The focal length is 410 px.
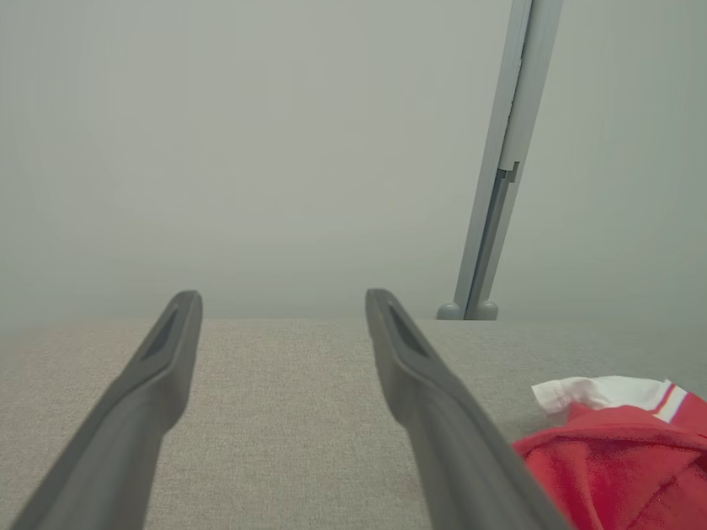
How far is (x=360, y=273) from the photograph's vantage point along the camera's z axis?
751mm

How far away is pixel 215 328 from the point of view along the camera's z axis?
44.1 centimetres

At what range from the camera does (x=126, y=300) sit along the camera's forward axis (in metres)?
0.69

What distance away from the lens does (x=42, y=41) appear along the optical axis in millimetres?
514

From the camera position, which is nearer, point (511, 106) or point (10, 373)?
point (10, 373)

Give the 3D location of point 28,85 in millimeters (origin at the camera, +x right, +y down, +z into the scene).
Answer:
(-468, -263, 530)

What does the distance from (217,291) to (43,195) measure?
322 millimetres

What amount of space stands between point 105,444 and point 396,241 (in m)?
0.69

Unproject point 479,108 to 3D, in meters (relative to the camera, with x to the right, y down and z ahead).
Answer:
(0.191, -0.241, 0.675)

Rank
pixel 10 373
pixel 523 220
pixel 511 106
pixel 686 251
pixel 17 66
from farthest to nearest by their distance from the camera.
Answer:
1. pixel 686 251
2. pixel 523 220
3. pixel 511 106
4. pixel 17 66
5. pixel 10 373

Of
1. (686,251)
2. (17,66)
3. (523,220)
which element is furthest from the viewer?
(686,251)

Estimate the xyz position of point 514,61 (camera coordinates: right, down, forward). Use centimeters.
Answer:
(23.9, -30.5, 65.9)

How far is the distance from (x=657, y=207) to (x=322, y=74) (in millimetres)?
628

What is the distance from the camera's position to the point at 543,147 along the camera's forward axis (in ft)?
2.36

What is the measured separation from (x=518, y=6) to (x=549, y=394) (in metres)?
0.57

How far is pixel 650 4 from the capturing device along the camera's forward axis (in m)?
0.65

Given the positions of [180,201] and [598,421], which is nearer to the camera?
[598,421]

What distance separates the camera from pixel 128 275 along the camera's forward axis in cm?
67.1

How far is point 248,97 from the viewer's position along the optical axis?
0.60 metres

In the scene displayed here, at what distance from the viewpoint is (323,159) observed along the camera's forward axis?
660 millimetres

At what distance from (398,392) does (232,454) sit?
23.5cm

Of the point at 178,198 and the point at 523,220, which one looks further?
the point at 523,220

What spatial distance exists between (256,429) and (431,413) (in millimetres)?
257
